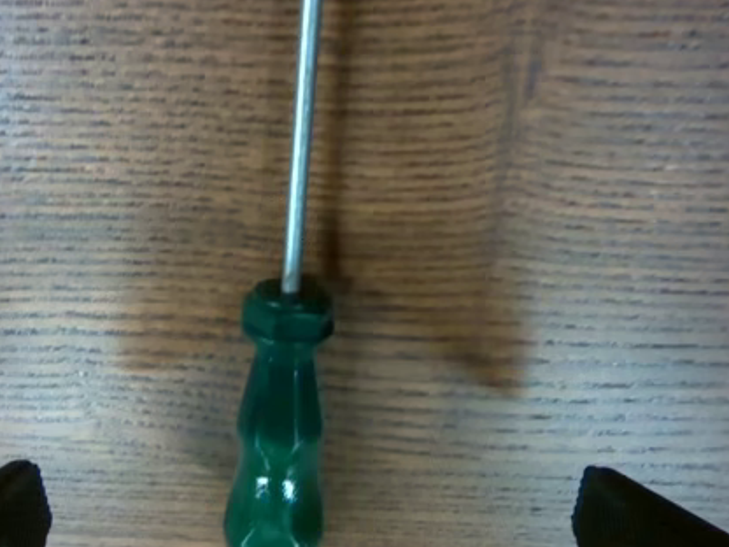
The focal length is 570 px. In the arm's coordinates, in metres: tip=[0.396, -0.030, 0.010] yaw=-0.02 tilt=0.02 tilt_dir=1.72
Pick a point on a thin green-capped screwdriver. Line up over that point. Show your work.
Thin green-capped screwdriver: pixel (272, 519)
Going straight down, the gripper lands at: (311, 466)
Error right in the picture ~ -0.008 m
Error up in the picture ~ -0.011 m
Picture right, in the arm's axes = (cos(yaw), sin(yaw)) = (cos(-0.02), sin(-0.02)) = (1.000, -0.020)
Picture up, in the arm's axes = (-sin(yaw), cos(yaw)) = (0.020, 1.000)
Move = error right * picture right + error up * picture up = -0.008 * (1.000, -0.020) + (-0.011) * (0.020, 1.000) = (-0.008, -0.011) m
Goal = tip + move = (0.396, -0.030) + (-0.008, -0.011) = (0.388, -0.041) m
Distance to move = sqrt((-0.008)**2 + (-0.011)**2) = 0.014 m
Lined up before moving (within 0.02 m)? 0.014 < 0.02, so yes
